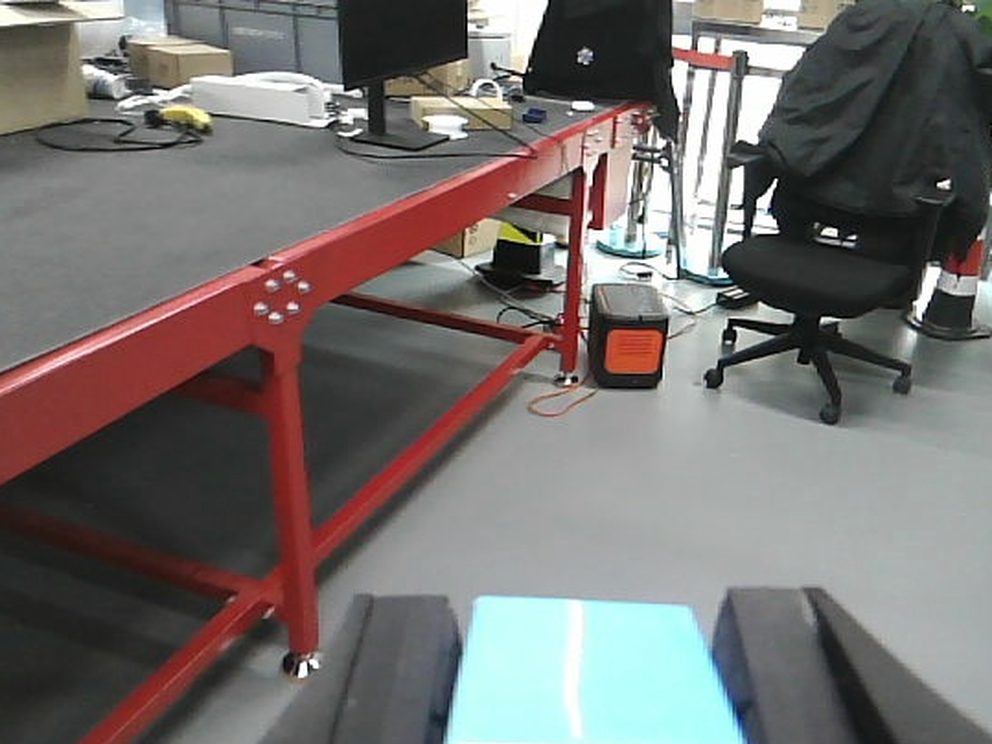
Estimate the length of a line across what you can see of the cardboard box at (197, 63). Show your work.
Physical size ≈ 21.4 cm
Opposite edges: (147, 68), (231, 60)
Apparent size = √((231 − 147)² + (68 − 60)²) = 84 px
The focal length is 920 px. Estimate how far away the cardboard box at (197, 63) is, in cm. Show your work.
Depth = focal length × physical size ÷ apparent size = 920 × 21.4 ÷ 84 = 234.4 cm
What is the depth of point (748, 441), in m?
2.561
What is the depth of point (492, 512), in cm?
214.7
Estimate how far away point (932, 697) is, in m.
0.089
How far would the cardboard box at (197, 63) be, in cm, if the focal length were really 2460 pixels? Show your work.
Depth = focal length × physical size ÷ apparent size = 2460 × 21.4 ÷ 84 = 626.7 cm
